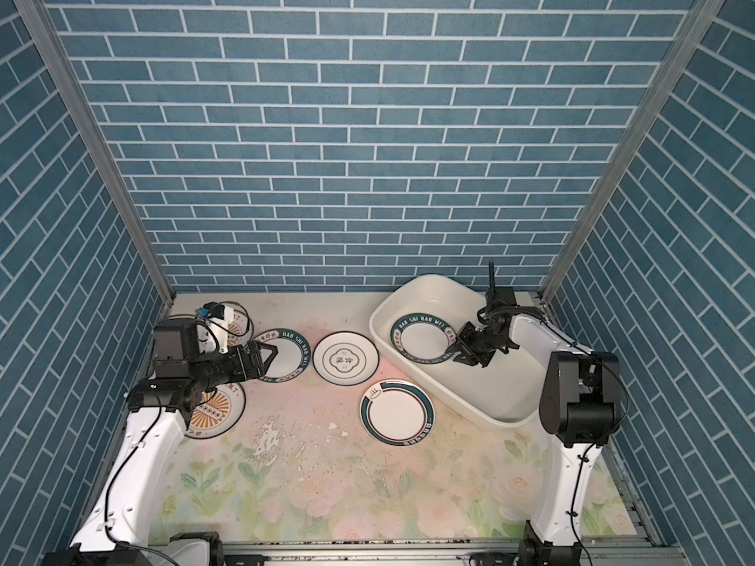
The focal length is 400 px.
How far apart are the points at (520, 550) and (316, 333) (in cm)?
69.1
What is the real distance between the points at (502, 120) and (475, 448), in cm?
74.2
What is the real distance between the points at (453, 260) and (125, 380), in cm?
97.0
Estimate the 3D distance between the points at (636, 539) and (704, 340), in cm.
43.1
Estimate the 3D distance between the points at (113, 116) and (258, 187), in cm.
33.3
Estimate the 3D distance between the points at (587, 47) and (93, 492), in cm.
139.3
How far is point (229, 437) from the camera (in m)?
0.927
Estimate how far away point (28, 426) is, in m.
0.713
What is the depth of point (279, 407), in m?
0.985
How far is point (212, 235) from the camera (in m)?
1.110
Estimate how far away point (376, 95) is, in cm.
82.5
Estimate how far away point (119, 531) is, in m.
0.409
